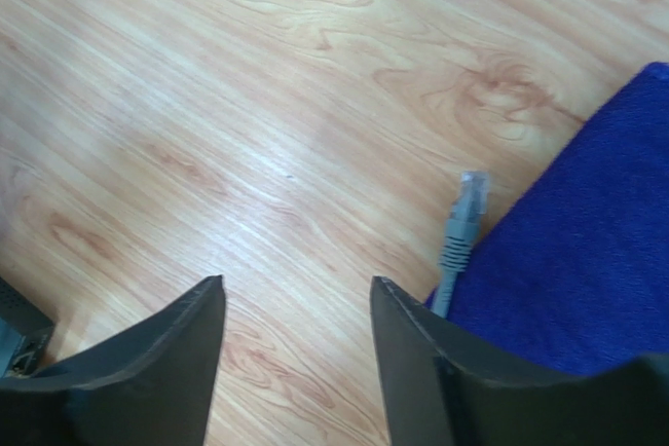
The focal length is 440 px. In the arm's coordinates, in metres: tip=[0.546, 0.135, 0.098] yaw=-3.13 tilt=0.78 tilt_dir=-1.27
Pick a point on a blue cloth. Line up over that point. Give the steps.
Blue cloth: at (607, 227)
Going straight down, the gripper lands at: (343, 248)
Error right in the image ≈ 0.113 m
Error up in the image ≈ 0.016 m
Image right, in the arm's axes = (cos(yaw), sin(yaw)) = (cos(-3.13), sin(-3.13)) = (-1.000, -0.012)
Image up, in the arm's axes = (-sin(yaw), cos(yaw)) = (0.012, -1.000)
Move = error right × image right + error up × image up = 0.113 × (-1.000, -0.012) + 0.016 × (0.012, -1.000) = (-0.113, -0.017) m
Target = tip + move = (0.546, 0.135) + (-0.113, -0.017) = (0.433, 0.118) m
Length of the move = √((-0.113)² + (-0.017)²) = 0.114 m
Lined up before moving (within 0.02 m)? 0.114 ≥ 0.02, so no
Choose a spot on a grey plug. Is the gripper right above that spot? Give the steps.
Grey plug: at (467, 201)
Going straight down, the gripper lands at: (343, 248)
Error right in the image ≈ 0.058 m
Error up in the image ≈ 0.025 m
Image right, in the arm's axes = (cos(yaw), sin(yaw)) = (cos(-3.13), sin(-3.13)) = (-1.000, -0.012)
Image up, in the arm's axes = (-sin(yaw), cos(yaw)) = (0.012, -1.000)
Move = error right × image right + error up × image up = 0.058 × (-1.000, -0.012) + 0.025 × (0.012, -1.000) = (-0.058, -0.026) m
Target = tip + move = (0.546, 0.135) + (-0.058, -0.026) = (0.488, 0.109) m
Length of the move = √((-0.058)² + (-0.026)²) = 0.064 m
Lined up (within 0.02 m)? 0.064 ≥ 0.02, so no
